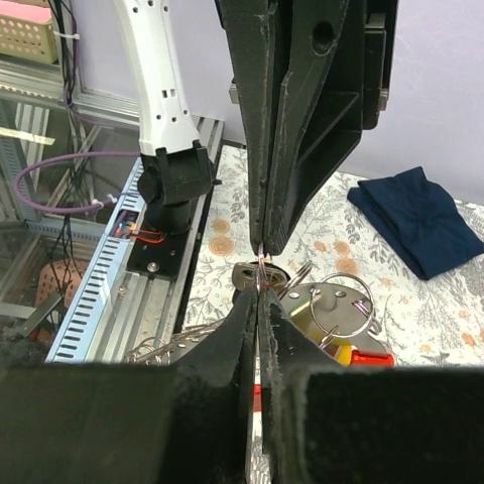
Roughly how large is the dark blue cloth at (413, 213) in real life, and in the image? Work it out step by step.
Actual size ≈ 20.9 cm
Edge pixels: (382, 178), (459, 265)
Size in pixels = √((459 − 382)² + (265 − 178)²) = 116 px
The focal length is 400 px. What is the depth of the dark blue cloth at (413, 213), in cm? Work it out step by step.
Distance from the camera = focal length × actual size / size in pixels = 400 × 20.9 / 116 = 72.1 cm
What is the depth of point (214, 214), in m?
0.639
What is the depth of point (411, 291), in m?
0.626
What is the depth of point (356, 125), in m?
0.183
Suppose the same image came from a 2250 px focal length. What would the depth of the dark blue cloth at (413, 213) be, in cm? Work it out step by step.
Distance from the camera = focal length × actual size / size in pixels = 2250 × 20.9 / 116 = 405.4 cm
